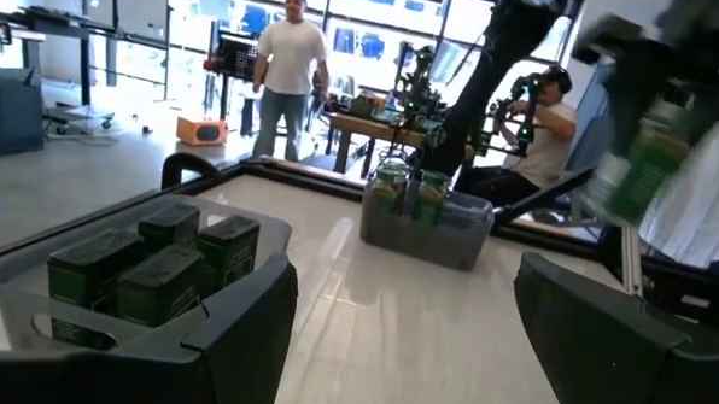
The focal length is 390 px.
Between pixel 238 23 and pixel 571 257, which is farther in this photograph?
pixel 238 23

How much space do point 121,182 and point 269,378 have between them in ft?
9.769

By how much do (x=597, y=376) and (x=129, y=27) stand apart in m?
4.286

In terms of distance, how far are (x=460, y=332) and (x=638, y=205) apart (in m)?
0.193

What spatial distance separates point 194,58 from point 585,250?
3.684 m

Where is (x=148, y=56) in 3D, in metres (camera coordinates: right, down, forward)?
(-1.921, -1.332, 3.595)

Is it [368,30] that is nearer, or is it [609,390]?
[609,390]

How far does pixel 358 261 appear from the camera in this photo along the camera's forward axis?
1.541 ft

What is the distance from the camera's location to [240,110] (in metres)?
3.267

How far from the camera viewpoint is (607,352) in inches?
2.72

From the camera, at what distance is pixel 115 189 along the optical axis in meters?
2.479

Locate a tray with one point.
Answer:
(138, 332)

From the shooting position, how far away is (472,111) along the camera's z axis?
61.1 cm

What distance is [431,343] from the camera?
0.352 metres

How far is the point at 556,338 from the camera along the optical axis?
0.085m

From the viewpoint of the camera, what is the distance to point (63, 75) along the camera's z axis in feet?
12.218

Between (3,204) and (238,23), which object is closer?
(3,204)

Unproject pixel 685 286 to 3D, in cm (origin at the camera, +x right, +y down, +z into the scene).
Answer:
(55.1, 14.3, 63.8)
